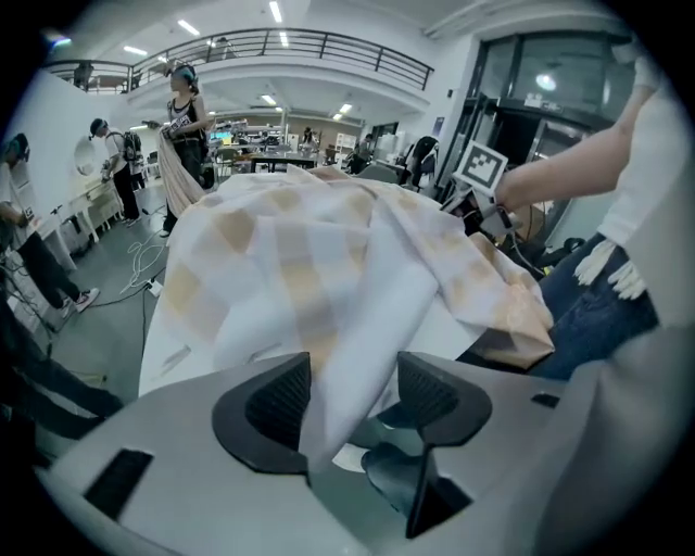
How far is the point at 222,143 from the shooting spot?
264.1cm

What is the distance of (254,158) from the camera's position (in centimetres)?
106.8

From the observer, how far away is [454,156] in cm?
266.2

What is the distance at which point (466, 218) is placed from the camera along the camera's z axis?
0.252 metres

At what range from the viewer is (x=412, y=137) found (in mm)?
3168

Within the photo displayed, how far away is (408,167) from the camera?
3.190 meters

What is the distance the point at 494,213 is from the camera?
21.6cm

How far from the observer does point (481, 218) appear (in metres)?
0.236

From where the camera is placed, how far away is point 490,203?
0.670ft
